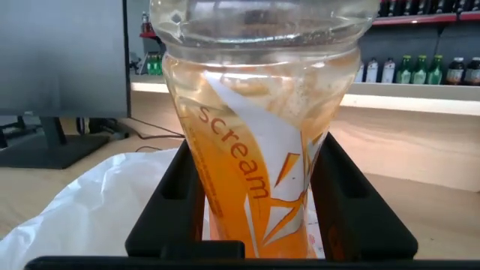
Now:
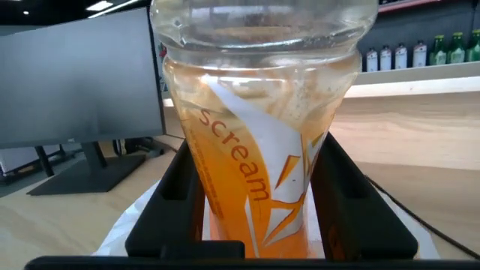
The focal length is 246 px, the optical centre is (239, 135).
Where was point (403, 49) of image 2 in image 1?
[375, 64]
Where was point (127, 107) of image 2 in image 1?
[92, 86]
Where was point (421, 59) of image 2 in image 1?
[389, 76]
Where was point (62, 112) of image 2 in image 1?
[21, 83]
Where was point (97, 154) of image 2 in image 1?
[56, 130]
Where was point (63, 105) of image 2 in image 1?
[23, 75]
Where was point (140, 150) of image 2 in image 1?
[104, 131]
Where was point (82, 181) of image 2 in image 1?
[37, 156]
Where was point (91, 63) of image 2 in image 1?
[58, 36]
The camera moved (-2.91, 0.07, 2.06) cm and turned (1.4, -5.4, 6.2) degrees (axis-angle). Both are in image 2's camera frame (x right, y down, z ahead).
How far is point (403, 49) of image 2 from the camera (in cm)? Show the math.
Same point in image 1: (375, 64)
Lens distortion: small
With the camera's turn undone = (375, 64) rotated by (-1.4, 5.4, -6.2) degrees = (397, 50)
Disparity in x = 397 − 403 = -6 px, too small to triangulate
Depth ≈ 154.3 cm
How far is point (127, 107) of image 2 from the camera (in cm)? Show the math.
Same point in image 1: (92, 86)
Lens distortion: small
With the camera's turn undone = (92, 86) rotated by (-1.4, 5.4, -6.2) degrees = (119, 109)
Disparity in x = 119 − 127 = -8 px, too small to triangulate
Depth ≈ 52.6 cm
